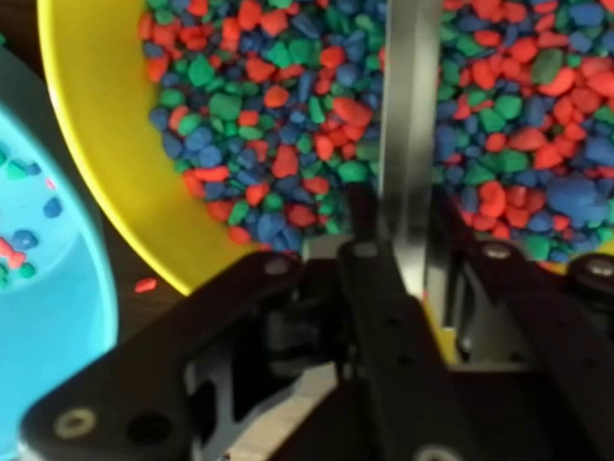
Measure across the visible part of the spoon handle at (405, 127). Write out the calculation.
Actual span: about 1.3 cm
Edges: (381, 126), (433, 129)
Span in pixels = sqrt((433 - 381)^2 + (129 - 126)^2) = 52 px
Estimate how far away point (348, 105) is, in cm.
16.6
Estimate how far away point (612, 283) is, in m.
0.114
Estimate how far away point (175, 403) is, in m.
0.088
